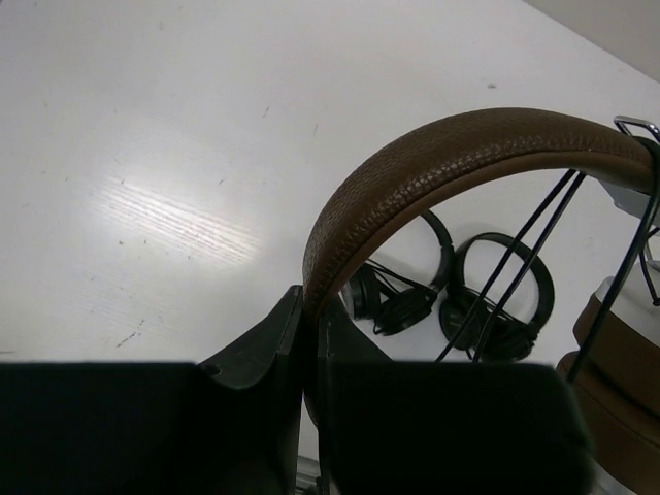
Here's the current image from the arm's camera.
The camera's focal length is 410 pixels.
Question: Pixel (406, 114) or pixel (60, 124), which one's closer?
Answer: pixel (60, 124)

Question: Is the separation between pixel (397, 305) and the camera under 0.3 meters? (yes/no)
Answer: no

Question: Depth estimate for pixel (57, 134), please. In metres, please.
Answer: 0.441 meters

Question: Check whether the distance from the camera to pixel (46, 124) exceeds 1 meter. (yes/no)
Answer: no

